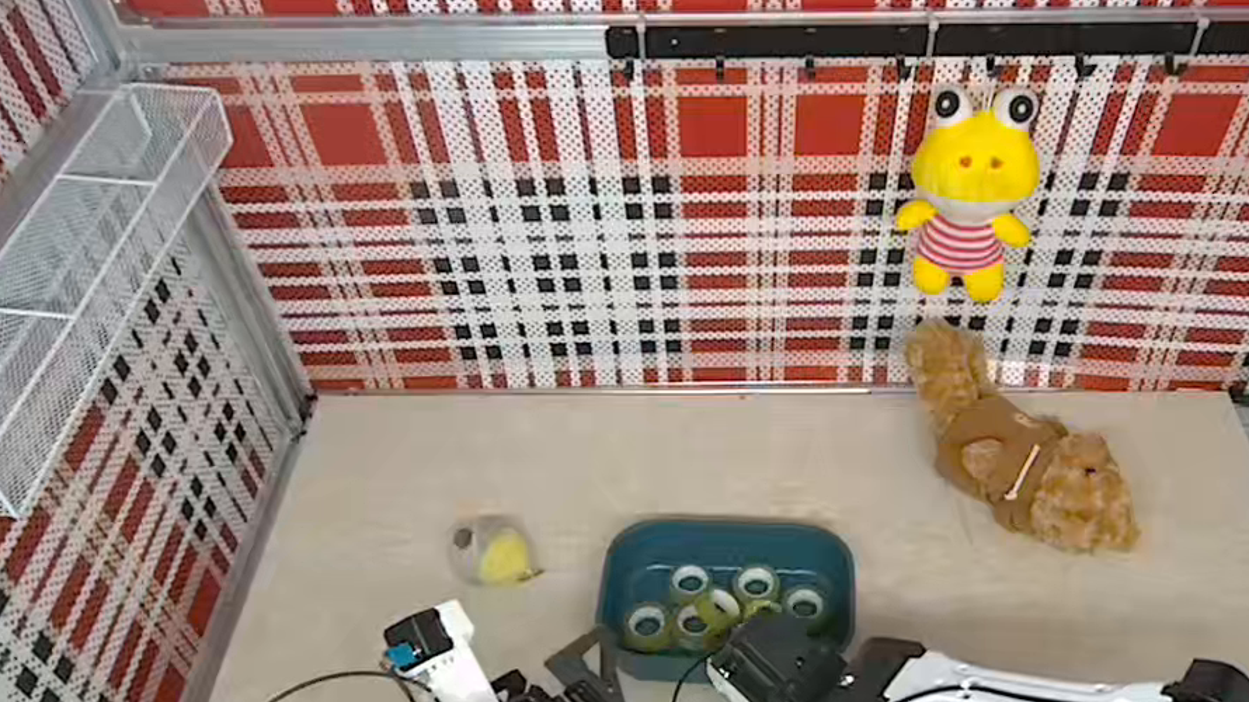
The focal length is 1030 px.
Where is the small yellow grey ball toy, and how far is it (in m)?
(500, 551), 1.028 m
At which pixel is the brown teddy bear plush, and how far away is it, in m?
(1044, 480), 1.043 m
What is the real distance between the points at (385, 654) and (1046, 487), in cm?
66.6
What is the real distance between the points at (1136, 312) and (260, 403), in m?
1.045
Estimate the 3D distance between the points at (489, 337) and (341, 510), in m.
0.271
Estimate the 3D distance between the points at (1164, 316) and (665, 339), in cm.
59.1
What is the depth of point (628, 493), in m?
1.152
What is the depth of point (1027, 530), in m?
1.071
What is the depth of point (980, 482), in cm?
101.4
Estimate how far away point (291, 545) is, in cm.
110.9
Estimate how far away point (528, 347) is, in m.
1.255
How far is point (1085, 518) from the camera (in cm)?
100.9
